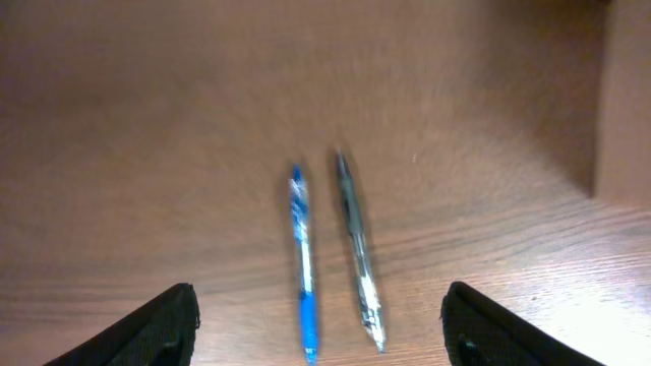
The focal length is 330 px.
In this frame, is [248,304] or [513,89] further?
[248,304]

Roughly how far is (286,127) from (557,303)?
0.227m

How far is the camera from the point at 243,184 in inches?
9.26

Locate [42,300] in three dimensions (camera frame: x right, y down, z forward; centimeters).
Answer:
(-21.7, 8.9, 25.0)

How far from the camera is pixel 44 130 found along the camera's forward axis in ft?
0.793

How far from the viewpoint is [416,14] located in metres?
0.222

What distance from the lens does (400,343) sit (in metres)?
0.238

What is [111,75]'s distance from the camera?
236 mm

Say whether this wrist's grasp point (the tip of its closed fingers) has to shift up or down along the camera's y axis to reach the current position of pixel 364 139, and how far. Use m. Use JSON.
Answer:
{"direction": "up", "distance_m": 0.064}

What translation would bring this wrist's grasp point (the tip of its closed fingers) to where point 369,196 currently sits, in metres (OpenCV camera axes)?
(0.031, -0.025, 0.136)

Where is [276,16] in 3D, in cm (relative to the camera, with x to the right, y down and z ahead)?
(-3.5, -11.5, 22.7)

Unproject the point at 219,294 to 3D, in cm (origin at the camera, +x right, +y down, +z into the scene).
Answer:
(-7.9, 8.1, 24.2)

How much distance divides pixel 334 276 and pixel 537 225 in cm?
14.5

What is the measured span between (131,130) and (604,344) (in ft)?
1.212

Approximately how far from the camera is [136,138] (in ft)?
0.780

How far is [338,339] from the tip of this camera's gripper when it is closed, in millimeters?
165

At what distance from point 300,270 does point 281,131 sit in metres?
0.099

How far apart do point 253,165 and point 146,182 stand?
0.080 m

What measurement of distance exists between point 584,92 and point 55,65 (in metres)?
0.371

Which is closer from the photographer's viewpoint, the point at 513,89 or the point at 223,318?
the point at 513,89

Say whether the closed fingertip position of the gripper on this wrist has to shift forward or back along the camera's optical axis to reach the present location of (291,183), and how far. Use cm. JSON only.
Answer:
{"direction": "forward", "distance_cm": 13.7}

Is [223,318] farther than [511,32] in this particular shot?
Yes

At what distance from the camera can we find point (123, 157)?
0.785 ft

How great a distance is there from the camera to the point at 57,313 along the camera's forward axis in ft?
0.821

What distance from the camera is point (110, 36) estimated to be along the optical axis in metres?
0.234
